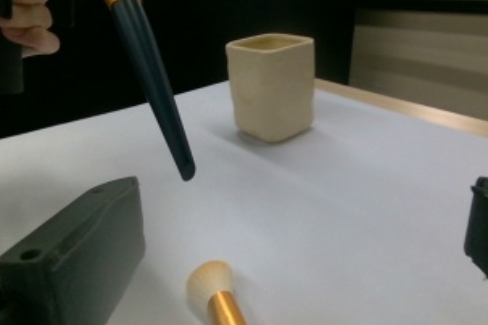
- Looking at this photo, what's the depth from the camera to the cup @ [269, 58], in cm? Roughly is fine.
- 36 cm or so.
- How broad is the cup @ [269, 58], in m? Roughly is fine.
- Around 0.10 m across.
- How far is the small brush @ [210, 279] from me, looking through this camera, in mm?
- It's roughly 209 mm from the lens.
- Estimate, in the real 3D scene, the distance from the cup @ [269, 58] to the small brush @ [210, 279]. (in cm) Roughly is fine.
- That's roughly 23 cm.
